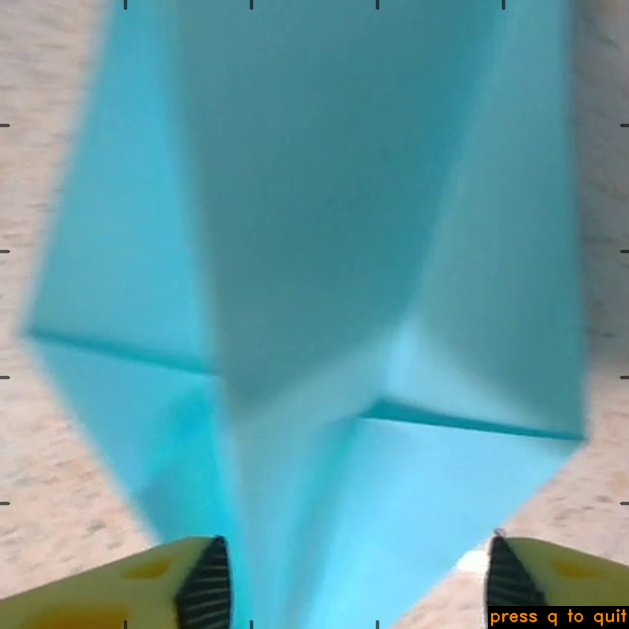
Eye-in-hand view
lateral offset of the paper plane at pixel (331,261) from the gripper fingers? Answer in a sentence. That's 0.6 cm to the left.
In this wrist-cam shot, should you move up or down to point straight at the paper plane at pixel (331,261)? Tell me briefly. Up from the camera's view.
